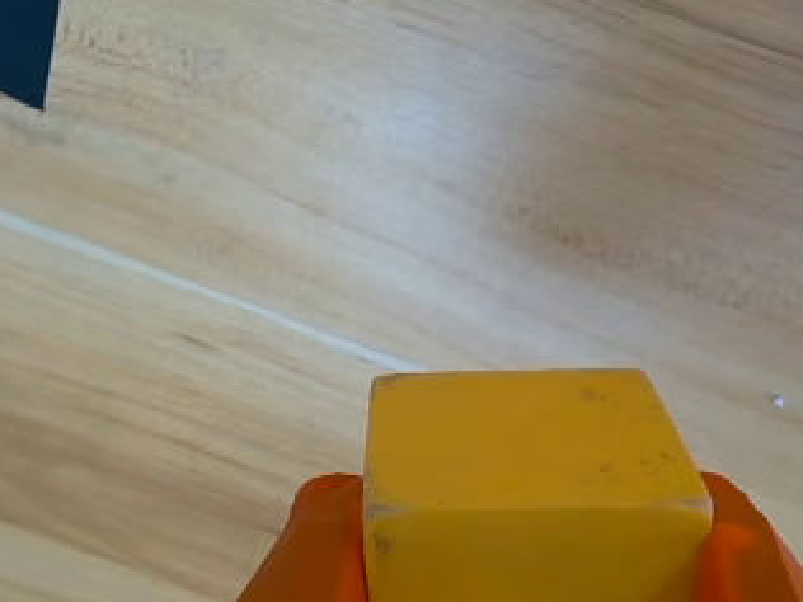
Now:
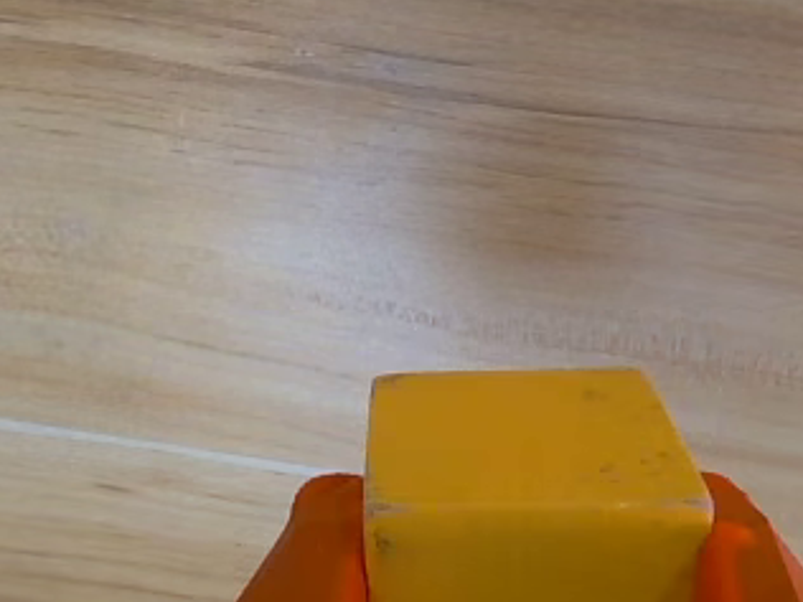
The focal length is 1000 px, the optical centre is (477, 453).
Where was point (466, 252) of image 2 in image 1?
[616, 171]
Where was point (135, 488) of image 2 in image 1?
[216, 346]
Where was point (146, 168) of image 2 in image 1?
[302, 11]
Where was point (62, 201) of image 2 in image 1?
[205, 28]
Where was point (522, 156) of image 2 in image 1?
[700, 81]
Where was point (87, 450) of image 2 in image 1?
[175, 296]
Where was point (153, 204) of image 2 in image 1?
[301, 51]
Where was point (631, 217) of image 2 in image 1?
[797, 170]
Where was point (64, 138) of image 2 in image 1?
out of view
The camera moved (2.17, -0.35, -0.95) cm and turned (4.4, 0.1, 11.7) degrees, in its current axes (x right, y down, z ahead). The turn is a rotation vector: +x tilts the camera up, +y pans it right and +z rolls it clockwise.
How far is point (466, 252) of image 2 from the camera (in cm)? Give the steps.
Same point in image 1: (616, 171)
Lens distortion: small
Corrected for the turn = (616, 171) rotated by (-4.4, -0.1, -11.7) degrees = (560, 230)
Parallax in x = 560 − 466 = 94 px
Pixels from centre = 560 − 477 = 83 px
Depth = (focal length × move right − pixels from centre × move ahead) ÷ parallax = (1000 × 2.17 − 83 × (-0.95)) ÷ 94 = (2170 − (-78.85)) ÷ 94 = 2248.85 ÷ 94 = 23.9 cm
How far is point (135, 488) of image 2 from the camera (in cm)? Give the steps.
Same point in image 1: (216, 346)
Lens distortion: small
Corrected for the turn = (216, 346) rotated by (-4.4, -0.1, -11.7) degrees = (207, 478)
Parallax in x = 207 − 135 = 72 px
Pixels from centre = 207 − 477 = -270 px
Depth = (focal length × move right − pixels from centre × move ahead) ÷ parallax = (1000 × 2.17 − (-270) × (-0.95)) ÷ 72 = (2170 − 256.5) ÷ 72 = 1913.5 ÷ 72 = 26.6 cm
